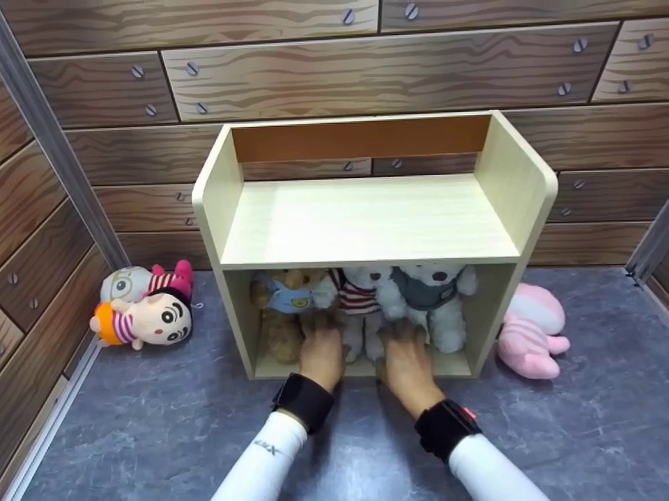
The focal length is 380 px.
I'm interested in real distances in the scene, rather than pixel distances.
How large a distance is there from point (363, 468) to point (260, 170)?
543 millimetres

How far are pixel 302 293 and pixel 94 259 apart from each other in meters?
0.512

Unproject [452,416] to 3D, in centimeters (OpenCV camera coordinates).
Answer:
(14.8, 20.9, 49.6)

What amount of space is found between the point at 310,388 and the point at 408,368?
0.149m

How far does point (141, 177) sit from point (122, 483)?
544mm

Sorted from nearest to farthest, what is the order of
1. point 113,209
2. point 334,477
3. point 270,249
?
point 270,249 < point 334,477 < point 113,209

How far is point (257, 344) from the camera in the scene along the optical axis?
0.717 meters

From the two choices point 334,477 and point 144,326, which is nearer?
point 334,477

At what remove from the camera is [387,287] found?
0.640 metres

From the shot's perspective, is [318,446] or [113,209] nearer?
[318,446]

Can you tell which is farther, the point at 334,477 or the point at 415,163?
the point at 415,163

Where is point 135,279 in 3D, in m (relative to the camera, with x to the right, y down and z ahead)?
(-0.420, 0.061, 0.771)

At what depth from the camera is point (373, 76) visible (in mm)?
622

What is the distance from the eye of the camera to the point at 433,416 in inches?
19.86

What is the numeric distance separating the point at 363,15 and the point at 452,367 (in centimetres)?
59.5

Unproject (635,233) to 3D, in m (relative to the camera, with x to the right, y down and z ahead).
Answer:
(0.640, -0.038, 0.859)

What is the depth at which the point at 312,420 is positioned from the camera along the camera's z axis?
1.689 feet

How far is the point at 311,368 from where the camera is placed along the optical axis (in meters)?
0.564

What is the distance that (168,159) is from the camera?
71.7 centimetres

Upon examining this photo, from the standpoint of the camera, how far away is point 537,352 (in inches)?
26.14

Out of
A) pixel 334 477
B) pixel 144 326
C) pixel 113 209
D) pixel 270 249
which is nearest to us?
pixel 270 249

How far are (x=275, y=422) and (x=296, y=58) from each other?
0.546 meters

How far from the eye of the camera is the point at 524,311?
0.707 m
